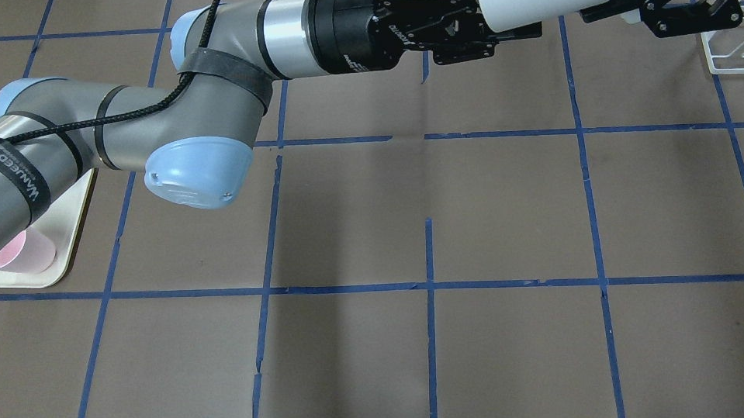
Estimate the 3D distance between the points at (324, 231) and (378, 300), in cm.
13.5
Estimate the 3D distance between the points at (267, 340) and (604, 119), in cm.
61.5
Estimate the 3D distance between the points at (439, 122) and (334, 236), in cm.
24.9
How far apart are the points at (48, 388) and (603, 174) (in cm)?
86.0
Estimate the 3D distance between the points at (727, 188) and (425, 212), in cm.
46.1
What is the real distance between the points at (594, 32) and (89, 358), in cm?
94.0
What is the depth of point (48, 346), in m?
0.78
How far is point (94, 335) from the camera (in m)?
0.78
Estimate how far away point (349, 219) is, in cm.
83.3
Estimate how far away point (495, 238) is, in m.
0.81
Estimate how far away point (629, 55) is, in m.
0.93
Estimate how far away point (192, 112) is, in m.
0.44
